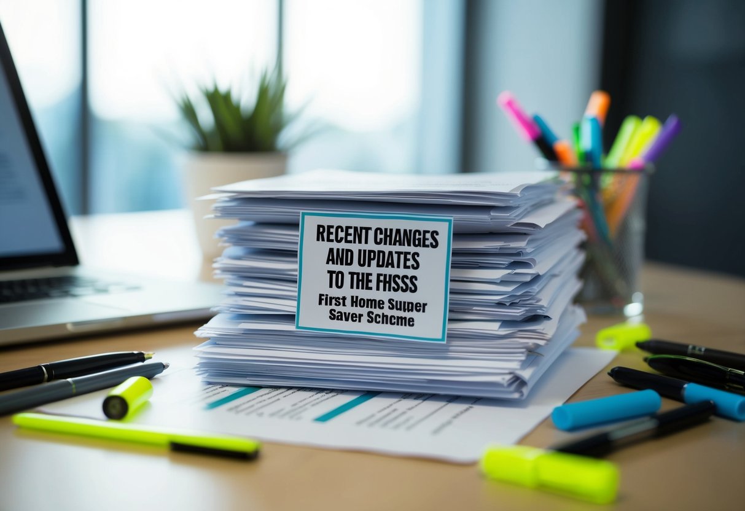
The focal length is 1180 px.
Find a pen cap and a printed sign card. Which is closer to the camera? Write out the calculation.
Pen cap: pixel (553, 472), depth ~ 60.0 cm
Printed sign card: pixel (374, 274), depth ~ 74.5 cm
Compare the depths: 60.0 < 74.5
Answer: pen cap
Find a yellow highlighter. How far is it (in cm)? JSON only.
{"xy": [142, 435], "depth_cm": 65.8}
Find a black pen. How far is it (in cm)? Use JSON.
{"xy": [641, 430], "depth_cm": 66.8}
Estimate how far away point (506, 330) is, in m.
0.72
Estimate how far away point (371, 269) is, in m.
0.74
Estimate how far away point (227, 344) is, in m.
0.76
